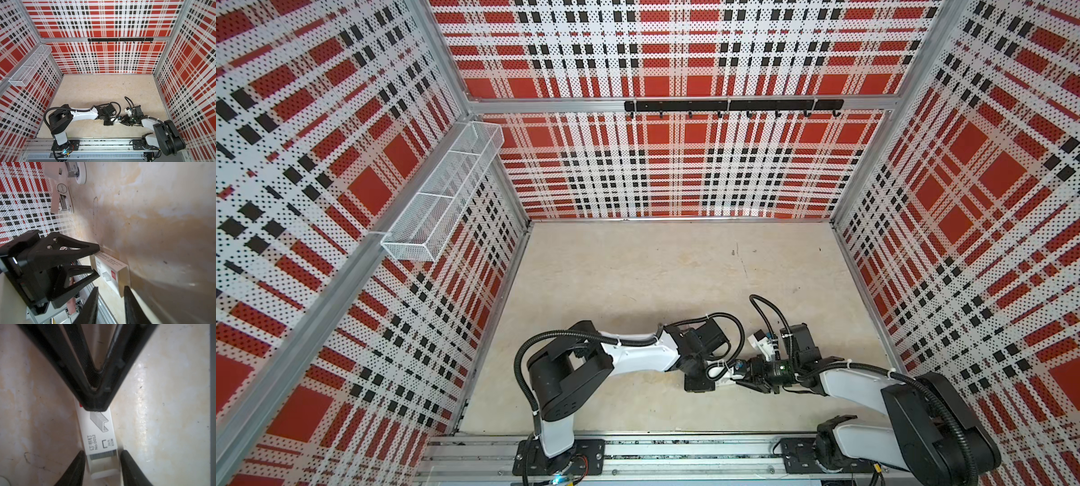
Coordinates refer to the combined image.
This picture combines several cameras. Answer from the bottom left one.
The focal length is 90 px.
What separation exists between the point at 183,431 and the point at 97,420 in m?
0.09

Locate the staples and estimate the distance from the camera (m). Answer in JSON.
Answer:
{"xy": [102, 455], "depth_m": 0.092}

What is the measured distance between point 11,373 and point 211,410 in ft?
0.70

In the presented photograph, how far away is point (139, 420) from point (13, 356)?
14.8cm

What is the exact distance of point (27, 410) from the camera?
95 mm

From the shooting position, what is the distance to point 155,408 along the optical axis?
10.0 centimetres

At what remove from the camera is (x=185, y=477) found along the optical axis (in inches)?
4.20

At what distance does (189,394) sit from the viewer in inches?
3.97

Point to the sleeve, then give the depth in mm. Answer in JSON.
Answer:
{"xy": [96, 430], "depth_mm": 83}

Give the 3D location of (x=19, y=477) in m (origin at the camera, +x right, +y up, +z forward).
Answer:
(-0.100, -0.076, 0.099)

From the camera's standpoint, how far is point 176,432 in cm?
10.3

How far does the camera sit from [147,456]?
0.339 ft

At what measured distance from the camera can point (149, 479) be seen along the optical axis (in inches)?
4.14

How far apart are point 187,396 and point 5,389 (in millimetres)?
193

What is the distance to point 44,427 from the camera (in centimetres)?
9.6

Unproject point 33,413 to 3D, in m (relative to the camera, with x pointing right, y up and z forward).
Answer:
(-0.081, -0.008, 0.095)

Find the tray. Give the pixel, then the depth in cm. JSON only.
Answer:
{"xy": [103, 469], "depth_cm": 9.2}
